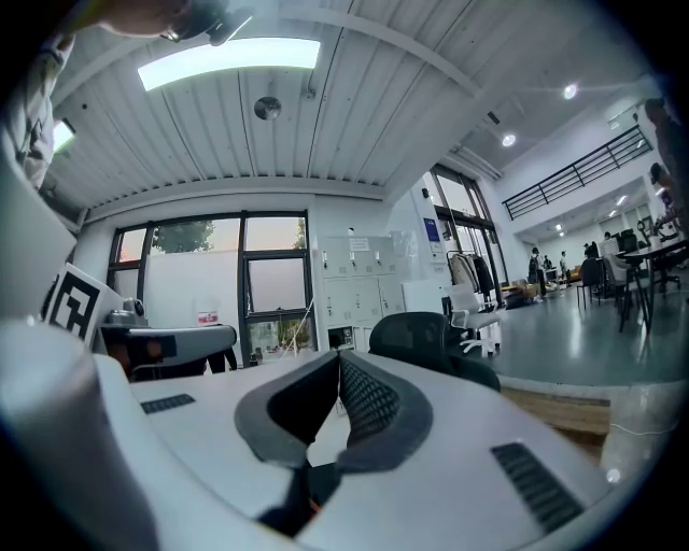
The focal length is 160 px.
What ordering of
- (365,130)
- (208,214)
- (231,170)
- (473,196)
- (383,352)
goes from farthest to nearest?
1. (473,196)
2. (208,214)
3. (231,170)
4. (365,130)
5. (383,352)

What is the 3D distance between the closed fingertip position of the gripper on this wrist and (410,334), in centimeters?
42.8

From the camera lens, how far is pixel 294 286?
220.0cm

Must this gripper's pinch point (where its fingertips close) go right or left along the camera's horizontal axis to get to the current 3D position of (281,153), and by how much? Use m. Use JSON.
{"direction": "left", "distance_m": 0.718}

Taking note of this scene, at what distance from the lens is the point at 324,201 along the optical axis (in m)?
2.233

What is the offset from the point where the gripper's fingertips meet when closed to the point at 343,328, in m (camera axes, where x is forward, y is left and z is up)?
(1.449, -0.016, -0.493)

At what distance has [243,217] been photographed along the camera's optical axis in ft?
6.872

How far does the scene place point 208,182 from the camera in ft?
5.474

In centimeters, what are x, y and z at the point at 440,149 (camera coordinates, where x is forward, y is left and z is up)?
(138.9, -108.5, 138.1)

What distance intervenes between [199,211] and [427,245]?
143.70 inches

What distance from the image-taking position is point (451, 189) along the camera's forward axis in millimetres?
3802

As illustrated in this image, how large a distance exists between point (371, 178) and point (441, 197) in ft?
8.117

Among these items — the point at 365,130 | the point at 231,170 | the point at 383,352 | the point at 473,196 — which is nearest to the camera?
the point at 383,352

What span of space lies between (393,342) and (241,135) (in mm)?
2192

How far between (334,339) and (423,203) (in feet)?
9.423

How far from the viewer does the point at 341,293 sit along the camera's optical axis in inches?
61.14

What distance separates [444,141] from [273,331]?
9.941 ft

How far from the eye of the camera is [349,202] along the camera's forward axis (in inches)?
92.31

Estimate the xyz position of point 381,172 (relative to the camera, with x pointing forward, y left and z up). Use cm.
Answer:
(212.9, -56.3, 147.0)

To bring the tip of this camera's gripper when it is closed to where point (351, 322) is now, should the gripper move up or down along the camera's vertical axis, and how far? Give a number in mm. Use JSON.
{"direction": "down", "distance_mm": 417}

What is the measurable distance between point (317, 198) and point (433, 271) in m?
2.173

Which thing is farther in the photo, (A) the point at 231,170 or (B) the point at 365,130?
(A) the point at 231,170

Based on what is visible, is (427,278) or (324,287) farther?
(427,278)

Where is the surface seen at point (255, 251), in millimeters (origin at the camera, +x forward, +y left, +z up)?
(2059, 1189, 300)

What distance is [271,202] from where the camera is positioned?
2.102 metres

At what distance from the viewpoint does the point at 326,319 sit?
146.9 centimetres

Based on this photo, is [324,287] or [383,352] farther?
[324,287]
